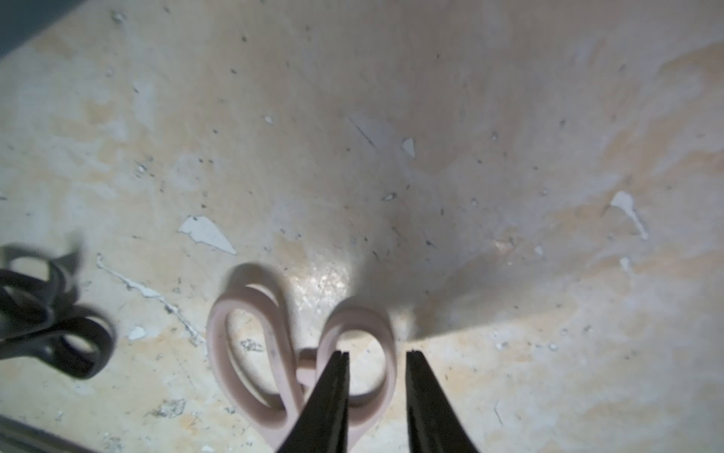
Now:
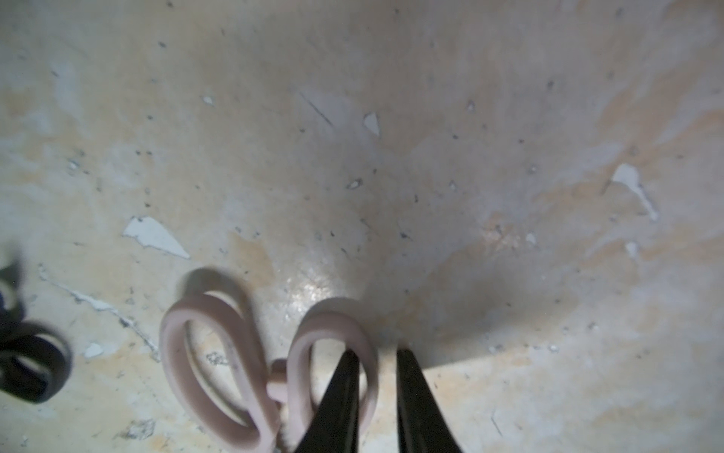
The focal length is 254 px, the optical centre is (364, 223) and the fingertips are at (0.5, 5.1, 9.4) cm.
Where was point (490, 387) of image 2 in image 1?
[495, 380]
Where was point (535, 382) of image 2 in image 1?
[535, 377]
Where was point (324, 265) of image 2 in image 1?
[355, 265]
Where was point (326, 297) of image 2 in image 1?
[355, 294]
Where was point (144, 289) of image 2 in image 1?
[191, 280]
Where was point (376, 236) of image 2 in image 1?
[404, 242]
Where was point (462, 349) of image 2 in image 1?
[472, 345]
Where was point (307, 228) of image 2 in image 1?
[344, 232]
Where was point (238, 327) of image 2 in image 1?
[276, 317]
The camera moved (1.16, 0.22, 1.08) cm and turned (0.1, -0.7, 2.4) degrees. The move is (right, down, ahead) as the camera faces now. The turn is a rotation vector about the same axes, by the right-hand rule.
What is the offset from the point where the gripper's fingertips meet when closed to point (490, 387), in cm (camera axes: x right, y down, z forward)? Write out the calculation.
Same point in image 1: (495, 380)
Lens distortion: small
With the camera's turn undone = (495, 380) rotated by (-0.1, 0.7, -2.4) degrees = (506, 376)
Shift in x = 506 - 490 = 16 px
Pixels from centre = 506 - 364 = 142 px
Depth = (focal length * move right - pixels from centre * move ahead) / shift = (254 * 1.16 - 142 * 1.08) / 16 = (294.64 - 153.36) / 16 = 141.28 / 16 = 8.8 cm
Right of the camera ≈ 4.4 cm
Down from the camera ≈ 5.3 cm
From the fingertips = (right, down, depth) - fingertips = (4.4, 5.3, 8.8) - (0.5, 5.1, 9.4) = (3.9, 0.2, -0.6) cm
Between the fingers? maybe
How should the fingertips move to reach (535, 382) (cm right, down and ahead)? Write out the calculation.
Same point in image 1: (535, 377)
Lens distortion: small
With the camera's turn undone = (535, 377) rotated by (-0.1, 0.7, -2.4) degrees = (546, 371)
Shift in x = 546 - 535 = 11 px
Pixels from centre = 546 - 364 = 182 px
Depth = (focal length * move right - pixels from centre * move ahead) / shift = (254 * 1.16 - 182 * 1.08) / 11 = (294.64 - 196.56) / 11 = 98.08 / 11 = 8.9 cm
Right of the camera ≈ 6.0 cm
Down from the camera ≈ 5.2 cm
From the fingertips = (right, down, depth) - fingertips = (6.0, 5.2, 8.9) - (0.5, 5.1, 9.4) = (5.5, 0.1, -0.5) cm
Between the fingers? no
